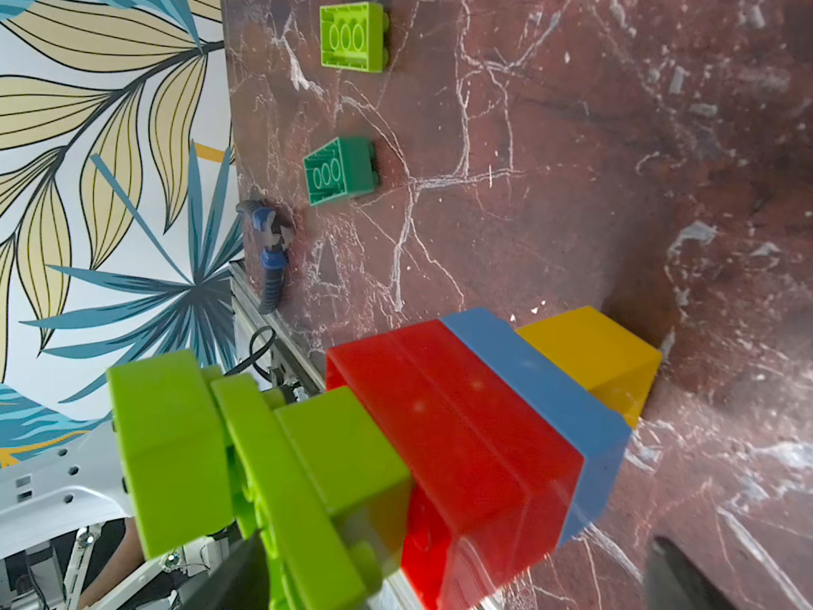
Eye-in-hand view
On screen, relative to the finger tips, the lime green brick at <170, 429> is higher.
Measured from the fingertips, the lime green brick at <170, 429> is 2.7 in away.
